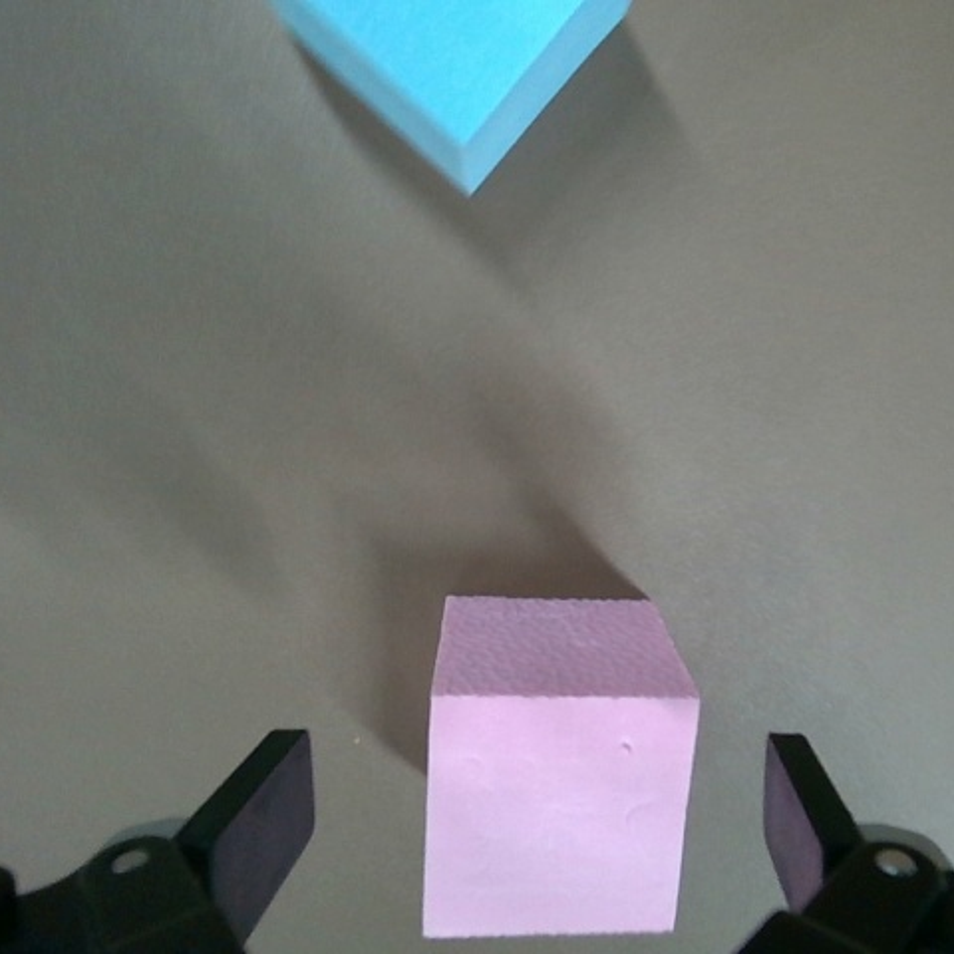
Does a leftward translation of the gripper move it away from the light blue block near x=458, y=74?
No
To get to the pink block near x=565, y=700, does the light blue block near x=458, y=74 need to travel up or down in the frame?
Down
